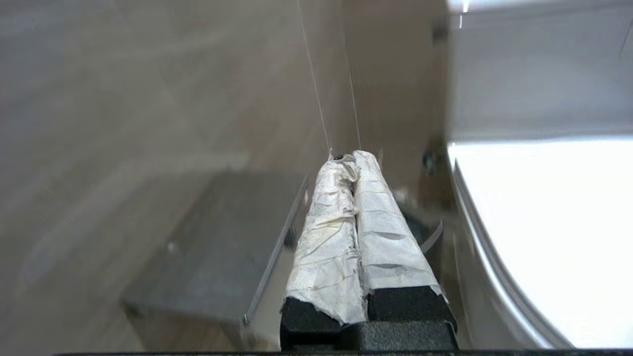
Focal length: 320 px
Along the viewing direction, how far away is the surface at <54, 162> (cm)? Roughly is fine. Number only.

20

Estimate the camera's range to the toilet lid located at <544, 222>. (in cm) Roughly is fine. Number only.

53

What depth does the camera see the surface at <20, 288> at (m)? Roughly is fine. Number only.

0.18

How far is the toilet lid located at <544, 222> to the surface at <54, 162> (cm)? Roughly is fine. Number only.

64

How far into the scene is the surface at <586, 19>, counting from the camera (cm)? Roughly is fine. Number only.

57

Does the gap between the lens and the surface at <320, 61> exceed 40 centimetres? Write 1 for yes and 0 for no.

1

